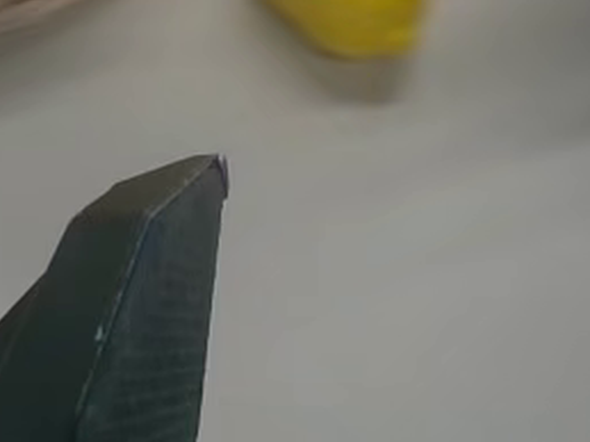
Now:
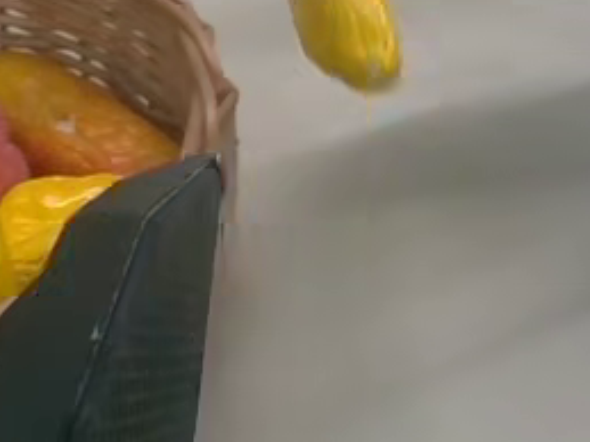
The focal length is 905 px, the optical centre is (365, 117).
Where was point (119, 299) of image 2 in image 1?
on the gripper
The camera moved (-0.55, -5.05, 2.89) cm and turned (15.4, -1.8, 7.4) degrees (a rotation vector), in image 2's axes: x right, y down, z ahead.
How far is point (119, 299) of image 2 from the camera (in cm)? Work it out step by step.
Match in image 1: it moves with the camera, so can't triangulate
Depth ~ 6.7 cm
